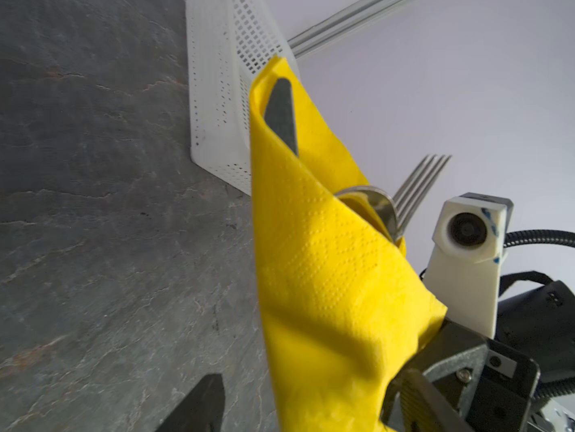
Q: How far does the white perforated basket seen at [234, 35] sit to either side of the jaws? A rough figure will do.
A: left by 8 cm
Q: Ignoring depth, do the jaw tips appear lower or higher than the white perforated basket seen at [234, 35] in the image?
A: lower
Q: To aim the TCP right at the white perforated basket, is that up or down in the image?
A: up
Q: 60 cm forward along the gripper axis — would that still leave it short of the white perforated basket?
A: no
